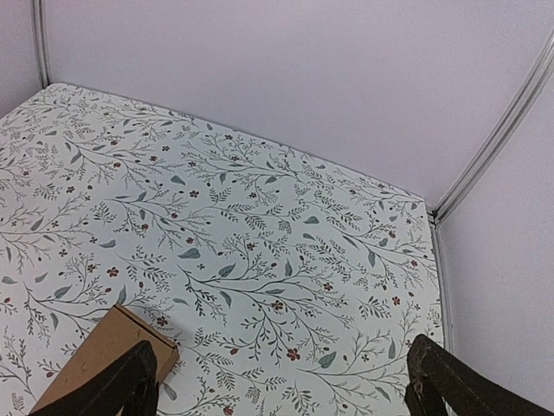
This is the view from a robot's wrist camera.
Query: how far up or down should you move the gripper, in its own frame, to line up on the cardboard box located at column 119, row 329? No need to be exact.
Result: 156 millimetres down
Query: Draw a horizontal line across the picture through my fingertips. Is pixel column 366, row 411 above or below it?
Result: below
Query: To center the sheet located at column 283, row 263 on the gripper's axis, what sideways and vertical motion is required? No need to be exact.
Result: 9 millimetres to the right and 187 millimetres down
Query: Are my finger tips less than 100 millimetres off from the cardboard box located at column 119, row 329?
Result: nope
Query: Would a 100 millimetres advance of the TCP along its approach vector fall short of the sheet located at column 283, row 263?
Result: yep
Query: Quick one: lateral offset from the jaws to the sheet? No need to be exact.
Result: 9 millimetres to the right
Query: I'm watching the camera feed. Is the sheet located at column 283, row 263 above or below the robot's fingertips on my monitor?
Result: above
